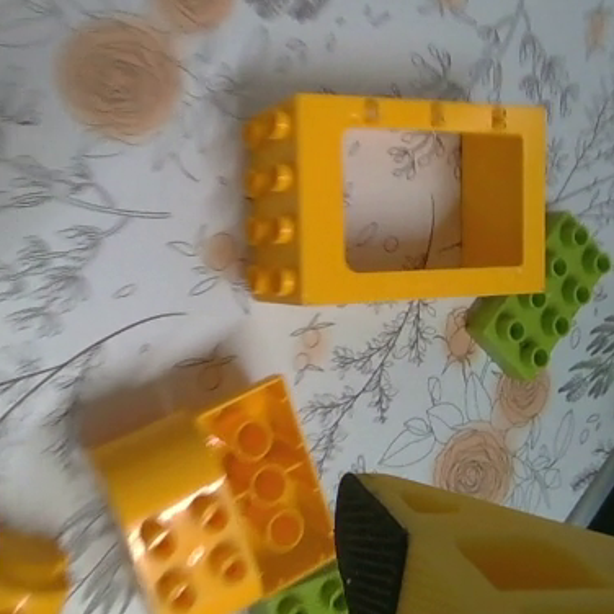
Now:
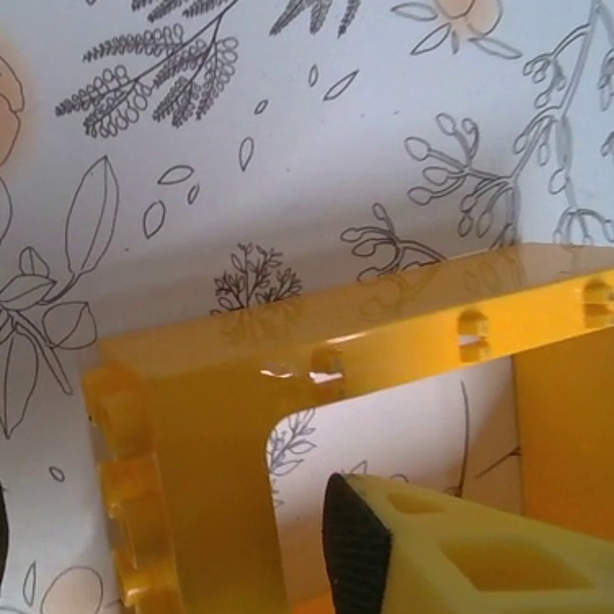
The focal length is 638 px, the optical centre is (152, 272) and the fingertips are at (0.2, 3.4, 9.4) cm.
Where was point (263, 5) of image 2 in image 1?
out of view
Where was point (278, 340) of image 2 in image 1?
[348, 97]
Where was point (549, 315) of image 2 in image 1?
[474, 117]
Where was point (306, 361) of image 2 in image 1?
[361, 104]
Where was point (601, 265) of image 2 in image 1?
[503, 106]
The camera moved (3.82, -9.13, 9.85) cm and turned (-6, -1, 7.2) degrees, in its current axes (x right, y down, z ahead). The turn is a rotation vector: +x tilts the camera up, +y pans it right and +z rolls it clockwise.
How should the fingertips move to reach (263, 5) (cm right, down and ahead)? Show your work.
In image 1: out of view, so can't triangulate
Depth ≈ 11.6 cm
Right of the camera = (x - centre x) × depth / focal length = (263 - 152) × 11.6 / 638 = 2.0 cm
Down from the camera = (y - centre y) × depth / focal length = (5 - 272) × 11.6 / 638 = -4.9 cm
Offset = (right, down, depth) - fingertips = (2.0, -4.9, 11.6) - (0.2, 3.4, 9.4) = (1.8, -8.3, 2.2) cm
Between the fingers? no
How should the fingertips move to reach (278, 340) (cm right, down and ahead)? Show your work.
In image 1: (348, 97)
Lens distortion: small
Without the rotation = (348, 97) rotated by (6, 1, -7.2) degrees = (339, -4)
Parallax in y = -4 - 340 = -344 px
Pixels from centre = -4 - 272 = -276 px
Depth = (focal length × move down - pixels from centre × move ahead) / parallax = (638 × (-9.13) - (-276) × 9.85) / (-344) = (-5824.94 - (-2718.6)) / (-344) = -3106.34 / (-344) = 9.0 cm
Right of the camera = (x - centre x) × depth / focal length = (278 - 152) × 9.0 / 638 = 1.8 cm
Down from the camera = (y - centre y) × depth / focal length = (340 - 272) × 9.0 / 638 = 1.0 cm
Offset = (right, down, depth) - fingertips = (1.8, 1.0, 9.0) - (0.2, 3.4, 9.4) = (1.6, -2.4, -0.4) cm
Between the fingers? no
